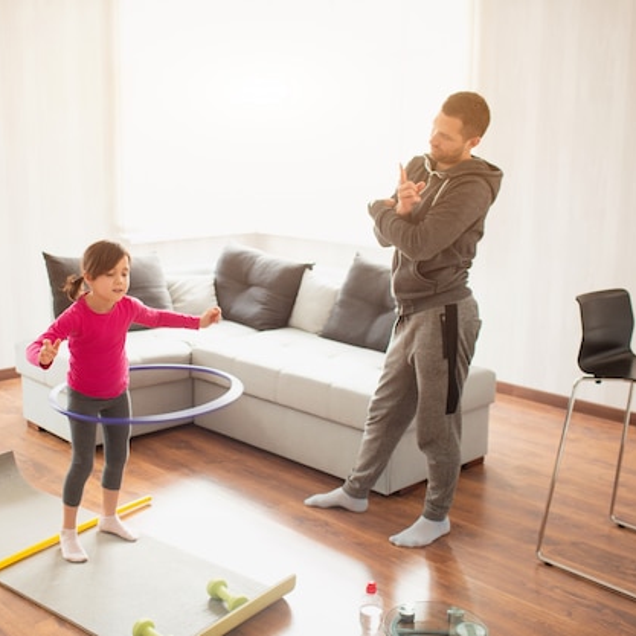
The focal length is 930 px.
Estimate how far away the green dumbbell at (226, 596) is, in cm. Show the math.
Opposite edges: (208, 582), (240, 606)
Real size ≈ 13.7 cm
Apparent size = √((240 − 208)² + (606 − 582)²) = 40 px
Depth = focal length × real size ÷ apparent size = 930 × 13.7 ÷ 40 = 318.5 cm
